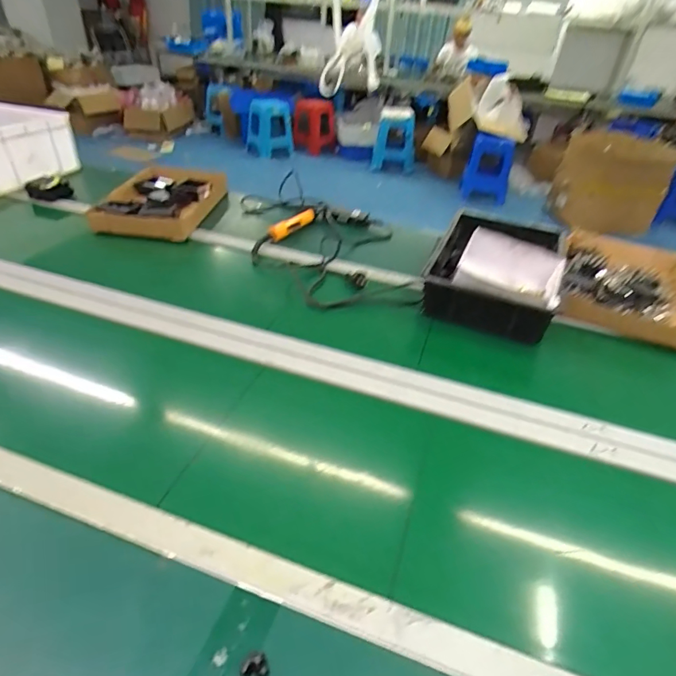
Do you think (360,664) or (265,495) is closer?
(360,664)

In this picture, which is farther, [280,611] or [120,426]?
[120,426]

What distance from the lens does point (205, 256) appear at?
1.19m

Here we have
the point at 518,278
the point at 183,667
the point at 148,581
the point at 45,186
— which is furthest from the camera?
the point at 45,186

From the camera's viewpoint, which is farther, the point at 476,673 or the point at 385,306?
the point at 385,306

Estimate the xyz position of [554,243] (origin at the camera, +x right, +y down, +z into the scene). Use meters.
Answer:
(0.528, -0.231, 1.073)

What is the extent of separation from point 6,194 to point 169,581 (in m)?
1.41

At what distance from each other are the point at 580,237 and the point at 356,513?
40.28 inches

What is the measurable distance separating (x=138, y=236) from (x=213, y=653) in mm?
1014

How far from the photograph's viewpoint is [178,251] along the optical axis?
118.9 centimetres

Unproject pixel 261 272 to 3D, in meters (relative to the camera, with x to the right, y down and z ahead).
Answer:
(-0.191, -0.162, 1.094)

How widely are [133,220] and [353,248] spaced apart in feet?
1.89

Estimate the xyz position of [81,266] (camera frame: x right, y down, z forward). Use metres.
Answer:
(-0.808, -0.225, 1.379)

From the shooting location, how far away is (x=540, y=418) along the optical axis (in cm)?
69.5

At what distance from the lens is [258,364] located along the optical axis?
0.78 m

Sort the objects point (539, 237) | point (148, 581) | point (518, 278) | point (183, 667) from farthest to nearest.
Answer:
point (539, 237), point (518, 278), point (148, 581), point (183, 667)

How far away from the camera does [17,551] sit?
0.50 m

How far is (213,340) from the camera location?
0.82 meters

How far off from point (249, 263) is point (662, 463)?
3.030 ft

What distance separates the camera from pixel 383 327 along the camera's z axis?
1.01 meters

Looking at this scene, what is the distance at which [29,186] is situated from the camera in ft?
4.32

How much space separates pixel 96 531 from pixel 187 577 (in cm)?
13.2

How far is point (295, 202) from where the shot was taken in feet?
4.38
